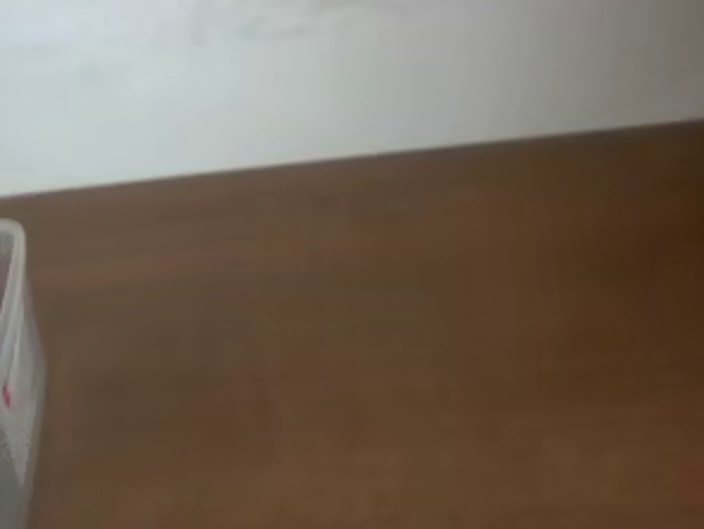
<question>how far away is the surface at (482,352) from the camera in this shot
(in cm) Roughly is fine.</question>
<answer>48 cm.</answer>
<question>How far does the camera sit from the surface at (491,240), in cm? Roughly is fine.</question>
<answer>58 cm.</answer>
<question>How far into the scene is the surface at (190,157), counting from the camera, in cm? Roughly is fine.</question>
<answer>67 cm.</answer>
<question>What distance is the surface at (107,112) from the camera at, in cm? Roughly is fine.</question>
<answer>63 cm.</answer>
